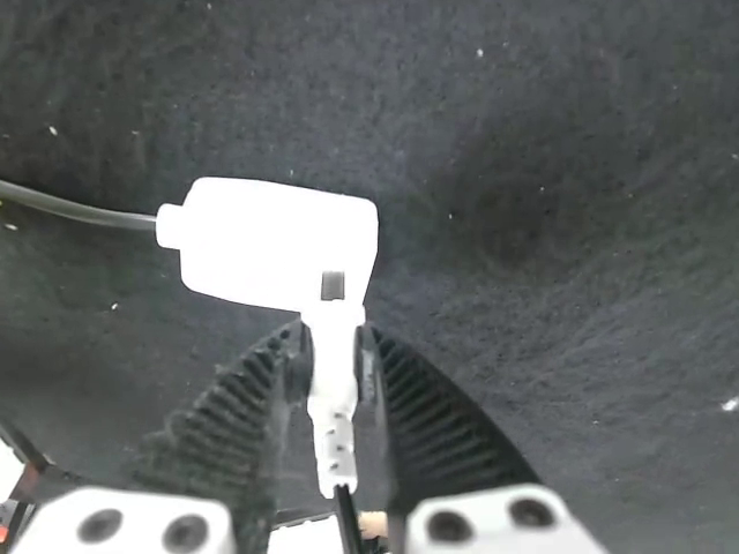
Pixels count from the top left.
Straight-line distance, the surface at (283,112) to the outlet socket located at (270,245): 3 centimetres.
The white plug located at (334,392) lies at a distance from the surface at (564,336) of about 8 centimetres.
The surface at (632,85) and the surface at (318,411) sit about 10 centimetres from each other.
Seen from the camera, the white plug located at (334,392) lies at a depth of 12 centimetres.
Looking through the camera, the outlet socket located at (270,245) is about 14 centimetres away.
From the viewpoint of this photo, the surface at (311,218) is 14 centimetres away.
